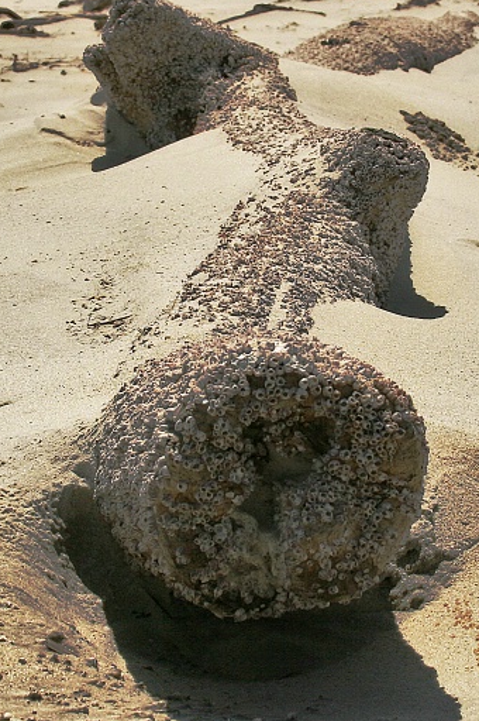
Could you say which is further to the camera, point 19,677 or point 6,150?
point 6,150

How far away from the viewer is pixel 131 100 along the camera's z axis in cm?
581

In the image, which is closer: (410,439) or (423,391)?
(410,439)

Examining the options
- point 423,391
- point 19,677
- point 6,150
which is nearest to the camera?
point 19,677

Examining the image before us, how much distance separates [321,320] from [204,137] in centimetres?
196

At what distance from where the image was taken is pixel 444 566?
286cm

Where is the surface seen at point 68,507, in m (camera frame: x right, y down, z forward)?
(-0.42, 0.36, 2.82)

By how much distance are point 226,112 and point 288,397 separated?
3141 millimetres

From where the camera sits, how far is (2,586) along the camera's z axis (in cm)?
251

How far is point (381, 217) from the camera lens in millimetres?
4224

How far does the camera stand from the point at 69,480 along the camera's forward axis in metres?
2.84

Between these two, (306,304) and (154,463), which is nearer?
(154,463)

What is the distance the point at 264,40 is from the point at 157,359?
5740mm

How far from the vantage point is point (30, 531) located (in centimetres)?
270

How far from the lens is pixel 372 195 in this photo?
4.17 m

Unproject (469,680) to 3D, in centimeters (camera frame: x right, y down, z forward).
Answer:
(49, 67, 245)

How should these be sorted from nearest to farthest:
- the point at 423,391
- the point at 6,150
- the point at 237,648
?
the point at 237,648 < the point at 423,391 < the point at 6,150

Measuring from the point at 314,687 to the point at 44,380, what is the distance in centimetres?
135

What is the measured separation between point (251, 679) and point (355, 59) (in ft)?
17.5

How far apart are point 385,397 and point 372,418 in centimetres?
6

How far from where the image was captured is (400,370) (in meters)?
3.47

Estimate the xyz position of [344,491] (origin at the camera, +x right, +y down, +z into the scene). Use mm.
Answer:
(229, 285, 2522)

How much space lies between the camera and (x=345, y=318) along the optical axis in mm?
3575
